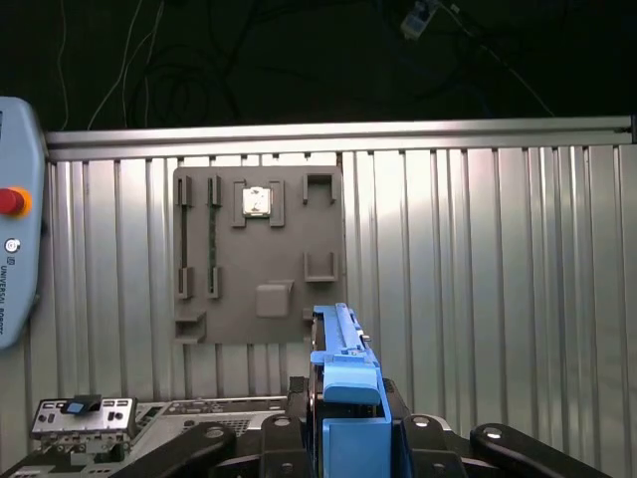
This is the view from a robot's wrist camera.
is point x=116, y=415 further away than 200 mm from cam
yes
Which is closer to the camera if you compare point x=375, y=421 and point x=50, y=438? Answer in a sentence.
Comparing how far point x=375, y=421 and point x=50, y=438 are from the camera, the nearer is point x=375, y=421.
closer one? point x=128, y=406 / point x=447, y=325
Answer in a sentence.
Between point x=128, y=406 and point x=447, y=325, the one more in the foreground is point x=128, y=406.
How far does point x=545, y=112 lie from the point of view of this shot? Answer in a sentence.
From where the picture was taken, point x=545, y=112 is about 1355 mm away.
is the camera less than 300 mm away from point x=566, y=195
no
How far is it from point x=566, y=195 over to point x=50, y=438? Answer in a sentence.
distance from point x=566, y=195 to point x=50, y=438 is roughly 635 mm
Distance, point x=447, y=325 to point x=116, y=415? Answer in a sentence.
The estimated distance from point x=116, y=415 to point x=447, y=325 is 380 mm.
